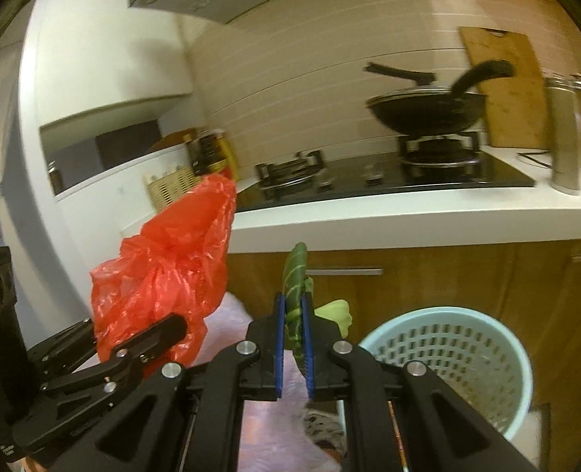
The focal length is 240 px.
Work out whether the green leaf located at (296, 289) or point (480, 236) is the more distant one.
Point (480, 236), by depth.
What's the distance to point (229, 155) from the camera position?
It's roughly 1000 millimeters from the lens.
how far apart the wooden cabinet fronts located at (450, 281) and the green leaf located at (296, 289)
It comes to 317 millimeters.
how much behind point (376, 297) is point (482, 131)
Point (482, 131) is farther by 163 millimeters.
